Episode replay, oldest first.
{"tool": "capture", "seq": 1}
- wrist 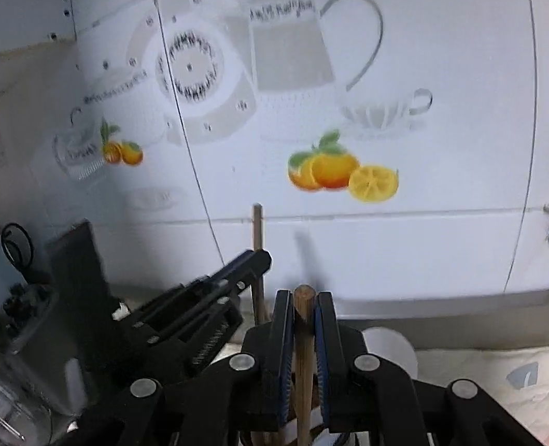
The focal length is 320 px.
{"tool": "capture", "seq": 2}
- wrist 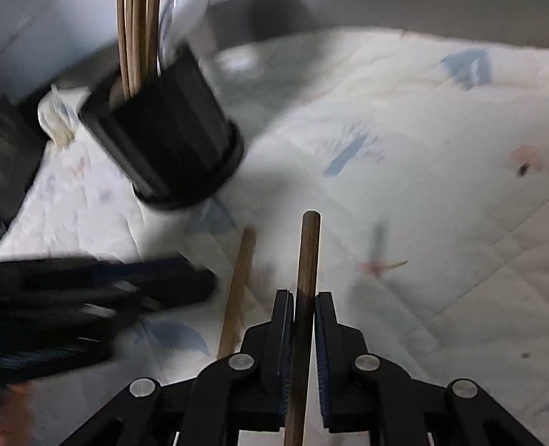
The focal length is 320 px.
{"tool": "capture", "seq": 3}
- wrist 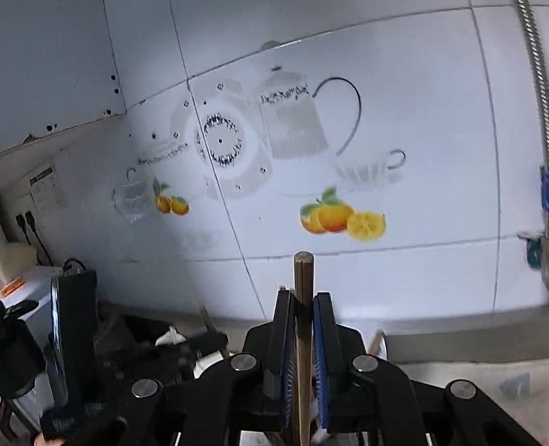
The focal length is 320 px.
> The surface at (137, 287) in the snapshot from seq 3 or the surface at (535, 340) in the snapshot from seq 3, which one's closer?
the surface at (535, 340) in the snapshot from seq 3
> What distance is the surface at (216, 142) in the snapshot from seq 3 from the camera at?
approx. 37.9 cm
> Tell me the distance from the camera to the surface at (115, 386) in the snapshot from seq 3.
approx. 17.4 cm
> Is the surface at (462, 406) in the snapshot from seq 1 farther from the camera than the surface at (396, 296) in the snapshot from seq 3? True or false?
false
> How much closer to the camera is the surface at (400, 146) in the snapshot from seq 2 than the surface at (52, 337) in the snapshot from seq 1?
14.2 cm
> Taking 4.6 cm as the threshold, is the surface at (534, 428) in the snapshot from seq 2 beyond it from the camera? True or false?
true
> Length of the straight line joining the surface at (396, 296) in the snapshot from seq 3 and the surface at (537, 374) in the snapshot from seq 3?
approx. 23.7 cm
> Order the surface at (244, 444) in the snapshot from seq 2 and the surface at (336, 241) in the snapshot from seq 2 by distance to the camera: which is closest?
the surface at (244, 444) in the snapshot from seq 2
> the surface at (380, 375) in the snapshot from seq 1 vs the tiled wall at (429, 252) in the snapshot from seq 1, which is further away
the tiled wall at (429, 252) in the snapshot from seq 1
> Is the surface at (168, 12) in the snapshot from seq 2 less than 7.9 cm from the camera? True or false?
false
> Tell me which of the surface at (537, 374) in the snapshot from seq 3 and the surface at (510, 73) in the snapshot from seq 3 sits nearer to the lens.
the surface at (510, 73) in the snapshot from seq 3
